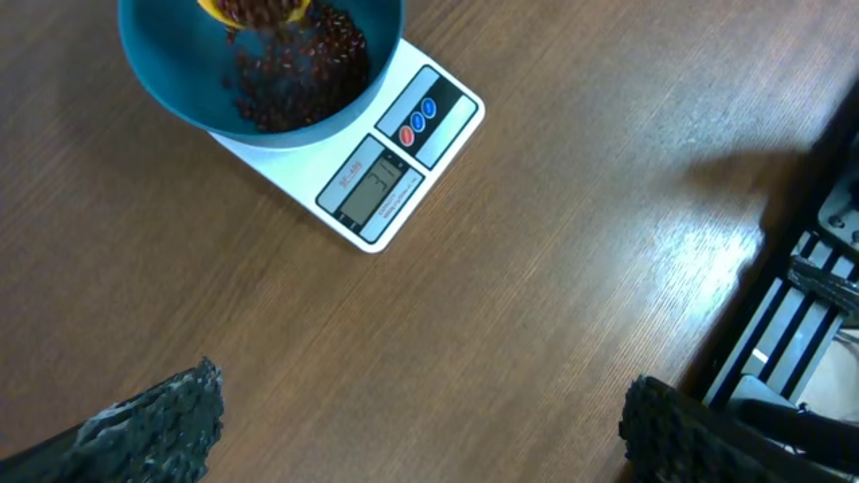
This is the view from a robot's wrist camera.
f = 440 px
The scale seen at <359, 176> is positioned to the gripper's left.
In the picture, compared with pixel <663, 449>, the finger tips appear higher.
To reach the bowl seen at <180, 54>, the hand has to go left.
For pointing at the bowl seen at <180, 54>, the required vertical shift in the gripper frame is up.
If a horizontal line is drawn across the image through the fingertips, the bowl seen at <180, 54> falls above it.
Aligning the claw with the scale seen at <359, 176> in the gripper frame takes 2.1 in to the left and 1.1 in down.
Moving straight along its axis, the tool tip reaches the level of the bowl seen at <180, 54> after 9.7 in.
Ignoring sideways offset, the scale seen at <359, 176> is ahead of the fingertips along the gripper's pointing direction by 9.7 in.
